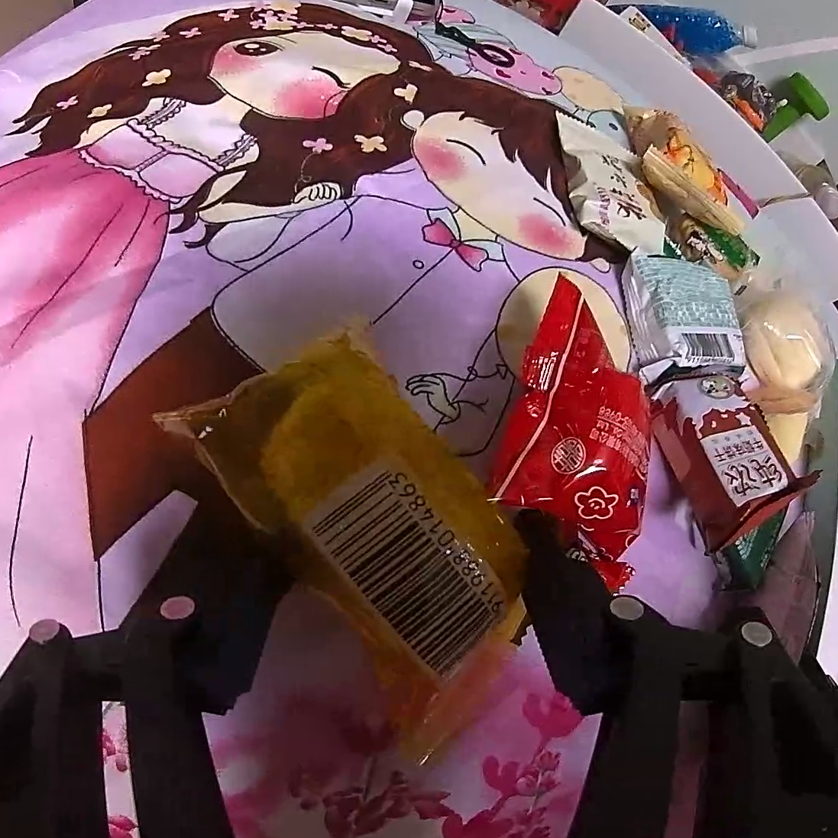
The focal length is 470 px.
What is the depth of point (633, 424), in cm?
11.8
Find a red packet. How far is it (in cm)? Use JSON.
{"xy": [574, 447], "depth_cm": 11.4}
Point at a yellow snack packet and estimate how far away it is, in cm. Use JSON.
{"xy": [380, 519], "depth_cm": 9.6}
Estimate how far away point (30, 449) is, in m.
0.11
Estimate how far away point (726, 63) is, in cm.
39.7
